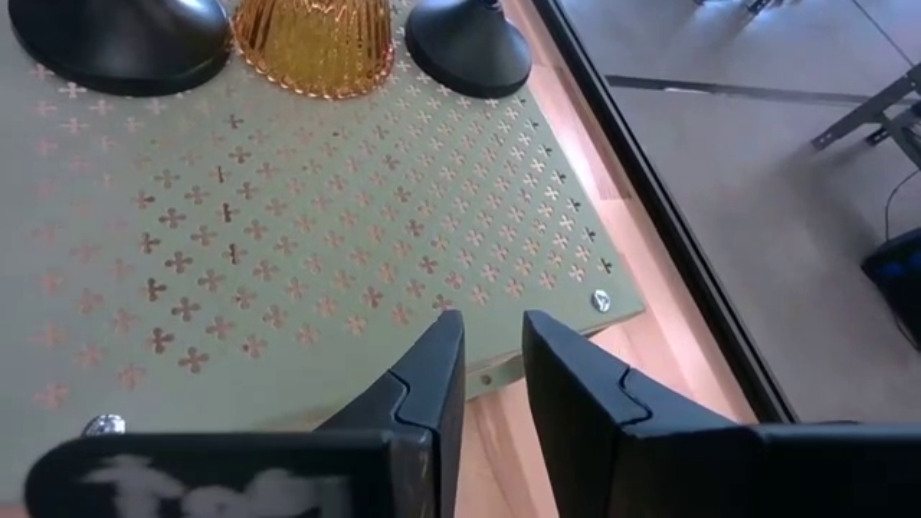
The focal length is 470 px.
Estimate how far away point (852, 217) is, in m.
2.25
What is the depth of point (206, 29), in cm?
17.7
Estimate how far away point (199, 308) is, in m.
0.14
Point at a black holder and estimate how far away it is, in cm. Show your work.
Position in the image: (468, 49)
Edges: (407, 48), (528, 48)
Span in the image = 528 - 407 = 121 px
Physical span ≈ 6.3 cm
Distance from the camera = focal length * physical span / span in the image = 470 * 6.3 / 121 = 24.5 cm
